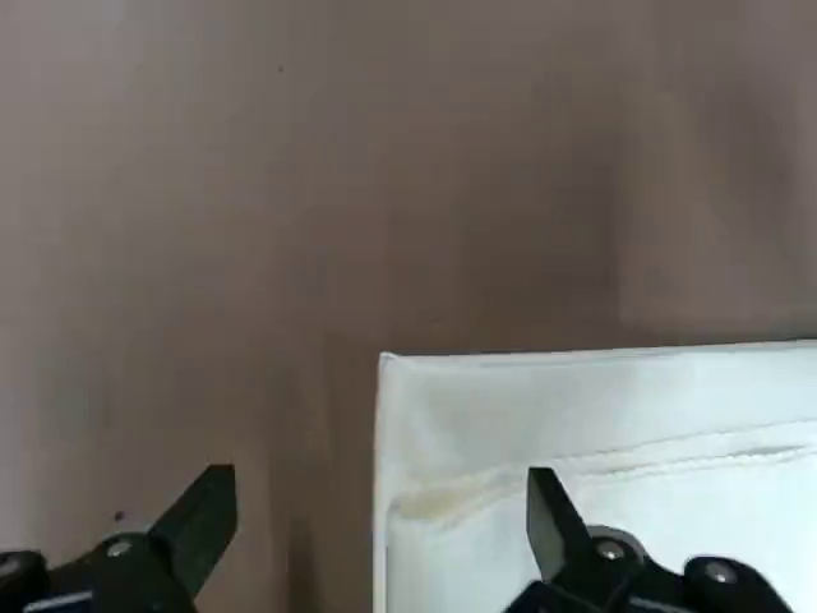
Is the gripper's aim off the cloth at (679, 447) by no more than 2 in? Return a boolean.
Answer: false
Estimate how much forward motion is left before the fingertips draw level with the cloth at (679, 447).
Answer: I'd say 7.6 cm.
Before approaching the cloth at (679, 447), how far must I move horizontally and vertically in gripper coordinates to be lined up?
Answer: It's 13.4 cm to the right and 2.2 cm down.
